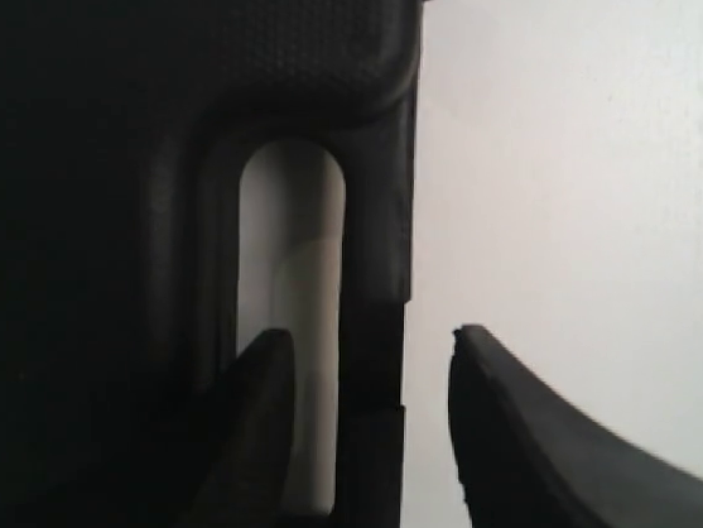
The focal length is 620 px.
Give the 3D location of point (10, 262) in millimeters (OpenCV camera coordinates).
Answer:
(-53, 0, 99)

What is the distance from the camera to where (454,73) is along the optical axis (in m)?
0.150

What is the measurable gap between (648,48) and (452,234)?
6.6 centimetres

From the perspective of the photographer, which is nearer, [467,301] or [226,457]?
[226,457]

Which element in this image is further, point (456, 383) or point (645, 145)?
point (645, 145)

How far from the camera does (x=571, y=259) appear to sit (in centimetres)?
15.9

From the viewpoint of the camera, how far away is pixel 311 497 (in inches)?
6.52

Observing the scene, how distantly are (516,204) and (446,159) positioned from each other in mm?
21

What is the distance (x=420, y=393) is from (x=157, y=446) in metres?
0.098

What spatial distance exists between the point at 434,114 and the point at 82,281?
0.091m

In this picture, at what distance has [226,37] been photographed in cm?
9.7

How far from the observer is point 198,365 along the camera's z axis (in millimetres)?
107

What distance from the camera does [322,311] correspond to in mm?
158

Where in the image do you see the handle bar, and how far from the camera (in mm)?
(378, 246), 104 mm

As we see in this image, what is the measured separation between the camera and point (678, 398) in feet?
0.544

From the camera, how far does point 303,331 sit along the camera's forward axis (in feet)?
0.522

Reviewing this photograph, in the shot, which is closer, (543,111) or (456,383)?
(456,383)

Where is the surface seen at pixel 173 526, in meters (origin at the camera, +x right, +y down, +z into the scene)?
(-0.015, 0.023, 0.056)
